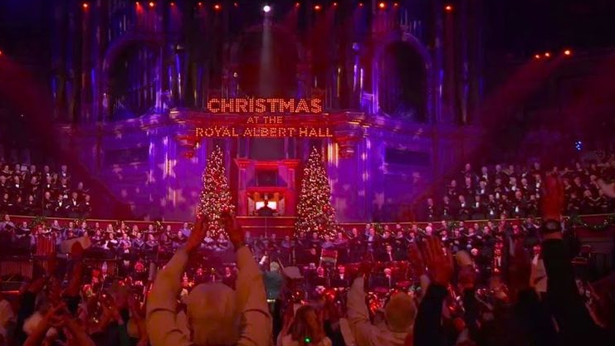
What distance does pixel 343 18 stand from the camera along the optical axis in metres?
20.0

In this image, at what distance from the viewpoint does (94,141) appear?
2084cm

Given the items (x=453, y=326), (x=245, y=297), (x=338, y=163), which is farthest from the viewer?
(x=338, y=163)

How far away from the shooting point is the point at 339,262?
53.7 ft

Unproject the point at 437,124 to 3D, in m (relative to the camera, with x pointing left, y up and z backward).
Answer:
(-2.79, 1.03, -21.01)

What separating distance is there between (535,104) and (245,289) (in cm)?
1793

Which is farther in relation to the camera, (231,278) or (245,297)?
(231,278)

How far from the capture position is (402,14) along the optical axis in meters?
20.9

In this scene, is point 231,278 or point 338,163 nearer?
point 231,278

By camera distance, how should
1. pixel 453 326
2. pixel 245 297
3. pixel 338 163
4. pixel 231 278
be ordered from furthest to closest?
pixel 338 163, pixel 231 278, pixel 453 326, pixel 245 297

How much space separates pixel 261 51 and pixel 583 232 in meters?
7.89

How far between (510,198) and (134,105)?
824 centimetres

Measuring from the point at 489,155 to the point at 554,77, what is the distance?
222 centimetres

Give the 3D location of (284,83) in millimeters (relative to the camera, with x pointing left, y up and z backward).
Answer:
(487, 1877, -20338)

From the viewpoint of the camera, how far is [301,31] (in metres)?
20.5

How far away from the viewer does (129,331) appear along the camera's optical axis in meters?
6.35

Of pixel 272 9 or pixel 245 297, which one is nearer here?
pixel 245 297

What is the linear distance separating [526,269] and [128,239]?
12.7 meters

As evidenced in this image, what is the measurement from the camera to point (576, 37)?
2026 cm

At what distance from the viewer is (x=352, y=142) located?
2020 centimetres

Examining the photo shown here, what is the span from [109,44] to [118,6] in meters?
0.86

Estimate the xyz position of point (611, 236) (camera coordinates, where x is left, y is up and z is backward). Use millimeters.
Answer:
(-4894, -1016, -15923)

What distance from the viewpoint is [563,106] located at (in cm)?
2093
